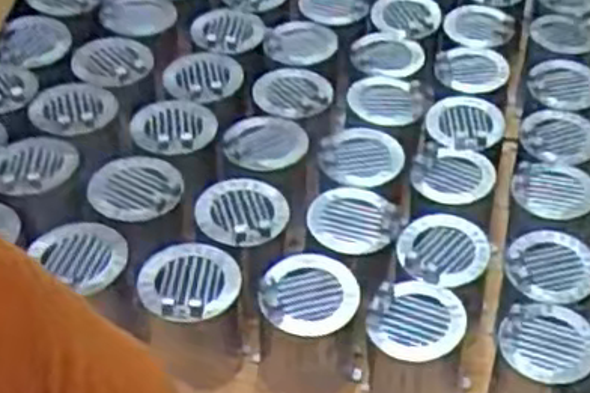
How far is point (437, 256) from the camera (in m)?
0.85
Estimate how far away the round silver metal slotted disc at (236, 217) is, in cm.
86.4
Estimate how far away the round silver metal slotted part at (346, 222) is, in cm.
87.6
